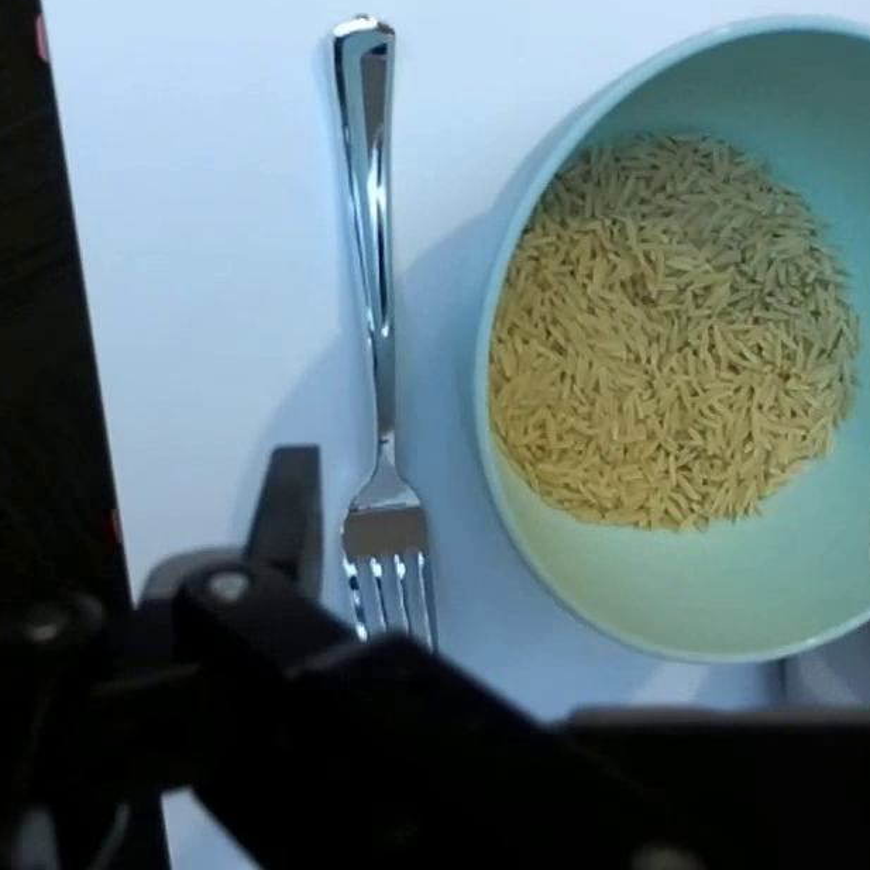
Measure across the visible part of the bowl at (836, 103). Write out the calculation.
Actual span: about 15.8 cm
Opposite edges: (674, 658), (844, 21)
Span in pixels = sqrt((844 - 674)^2 + (658 - 21)^2) = 659 px
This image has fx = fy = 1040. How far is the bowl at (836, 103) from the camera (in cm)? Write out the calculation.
Distance = focal length * actual span / span in pixels = 1040 * 15.8 / 659 = 24.9 cm
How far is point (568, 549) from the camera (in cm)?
28.8
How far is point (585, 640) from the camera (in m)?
0.323
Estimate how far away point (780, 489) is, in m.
0.312
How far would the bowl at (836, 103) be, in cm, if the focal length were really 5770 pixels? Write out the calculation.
Distance = focal length * actual span / span in pixels = 5770 * 15.8 / 659 = 138.3 cm
